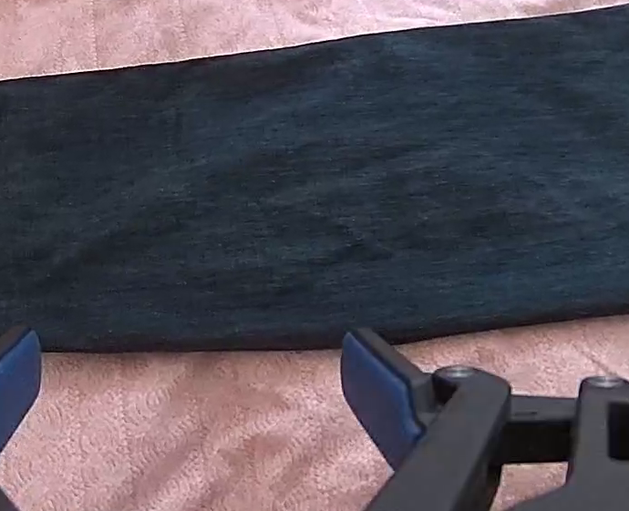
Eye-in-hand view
### what is distance between point [336, 109] and point [53, 364]
Answer in cm.
around 22.4 cm

### Need depth of point [584, 43] from the camera. Answer in cm.
around 44.4 cm

### Give me the range from the camera to point [336, 109]. Answer in cm.
around 41.0 cm

### In this picture, how far from the camera is point [53, 364], in cm?
around 34.7 cm

### Could you tell me how far apart point [79, 238] and point [584, 43] really are, in cm?
around 36.6 cm

### From the camera's point of view, is point [335, 229] or point [263, 471] farther away?
point [335, 229]

### I'd like the distance from the camera to point [272, 93]. Answer in cm.
around 41.6 cm

### what depth is point [79, 238] at
Answer in cm.
around 37.0 cm

